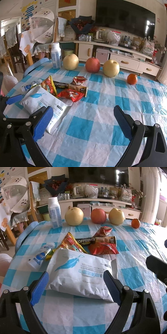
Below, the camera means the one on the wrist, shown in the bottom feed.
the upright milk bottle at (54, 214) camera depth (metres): 0.274
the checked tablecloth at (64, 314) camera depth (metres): 0.100
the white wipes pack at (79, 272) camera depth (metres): 0.131
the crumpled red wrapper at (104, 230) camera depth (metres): 0.202
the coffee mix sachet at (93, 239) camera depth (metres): 0.214
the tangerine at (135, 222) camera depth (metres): 0.309
